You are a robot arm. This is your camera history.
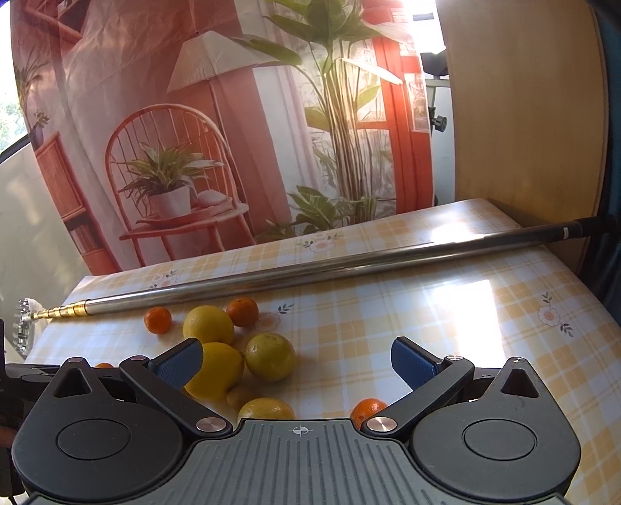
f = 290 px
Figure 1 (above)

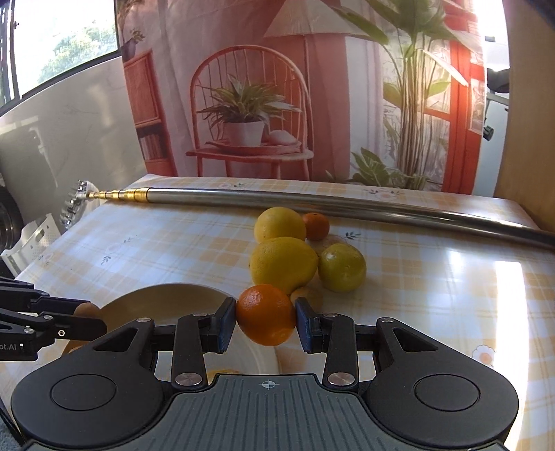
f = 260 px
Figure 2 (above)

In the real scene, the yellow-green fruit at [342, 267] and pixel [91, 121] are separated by 142.2 cm, point to point.
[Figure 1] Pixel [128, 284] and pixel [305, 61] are 63.8 cm apart.
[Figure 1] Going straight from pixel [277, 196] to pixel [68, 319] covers 61.5 cm.
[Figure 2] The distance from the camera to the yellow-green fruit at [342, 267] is 23.8 cm.
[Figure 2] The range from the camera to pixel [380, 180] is 72.4 cm.
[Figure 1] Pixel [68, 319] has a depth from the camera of 46.0 cm.
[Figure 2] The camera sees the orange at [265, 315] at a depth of 12.0 cm.
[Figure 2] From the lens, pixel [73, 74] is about 84.8 cm away.
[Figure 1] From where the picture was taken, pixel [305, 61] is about 55.6 cm away.
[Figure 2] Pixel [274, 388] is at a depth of 5.5 cm.
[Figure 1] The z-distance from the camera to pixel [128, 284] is 52.5 cm.
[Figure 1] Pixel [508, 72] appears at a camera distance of 31.7 cm.
